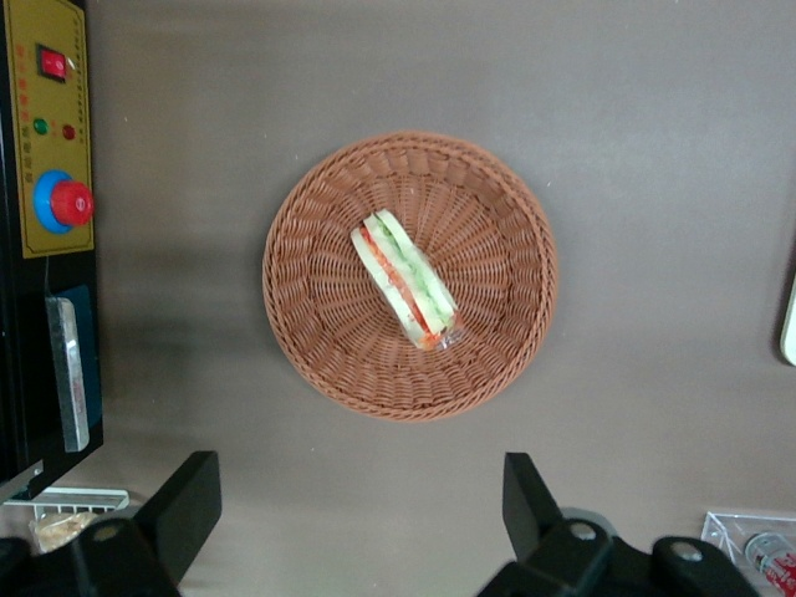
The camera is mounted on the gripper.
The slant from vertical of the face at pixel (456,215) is 87 degrees.
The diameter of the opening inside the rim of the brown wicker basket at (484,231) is 277 mm.
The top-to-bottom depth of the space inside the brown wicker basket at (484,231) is 44 mm.
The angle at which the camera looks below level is 77 degrees.
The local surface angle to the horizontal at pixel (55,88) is 89 degrees.
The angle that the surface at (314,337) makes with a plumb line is 37 degrees.
